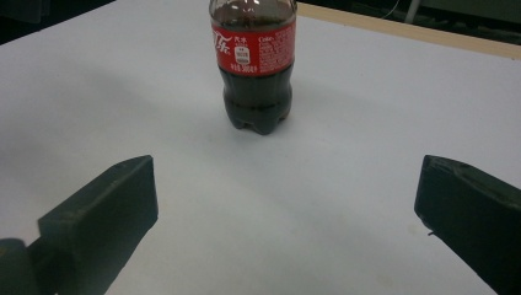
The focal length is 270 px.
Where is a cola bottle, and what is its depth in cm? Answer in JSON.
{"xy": [252, 22], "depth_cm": 17.1}
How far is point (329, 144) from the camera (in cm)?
23.3
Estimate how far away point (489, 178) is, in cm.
7.0
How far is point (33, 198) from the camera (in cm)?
21.3
